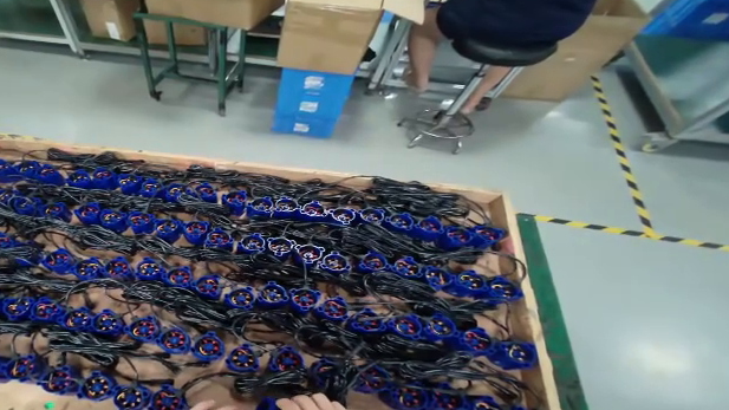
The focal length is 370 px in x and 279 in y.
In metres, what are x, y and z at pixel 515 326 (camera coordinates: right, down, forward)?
(0.228, 0.264, 0.701)

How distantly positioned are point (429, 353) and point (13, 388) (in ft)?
2.160

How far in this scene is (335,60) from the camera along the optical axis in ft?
5.985

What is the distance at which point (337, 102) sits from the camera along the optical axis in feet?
6.706

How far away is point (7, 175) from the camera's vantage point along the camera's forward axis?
0.596 m

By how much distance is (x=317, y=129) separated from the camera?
224.0cm

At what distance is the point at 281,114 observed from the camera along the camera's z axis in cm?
213.0

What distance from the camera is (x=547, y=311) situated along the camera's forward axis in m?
0.829

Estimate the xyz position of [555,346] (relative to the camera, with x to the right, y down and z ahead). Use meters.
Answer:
(0.315, 0.335, 0.783)

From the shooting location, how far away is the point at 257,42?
238.3 cm

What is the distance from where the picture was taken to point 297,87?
1.991m

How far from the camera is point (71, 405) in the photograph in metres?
0.378

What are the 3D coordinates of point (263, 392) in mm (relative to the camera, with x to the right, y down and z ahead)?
(-128, 346, 469)
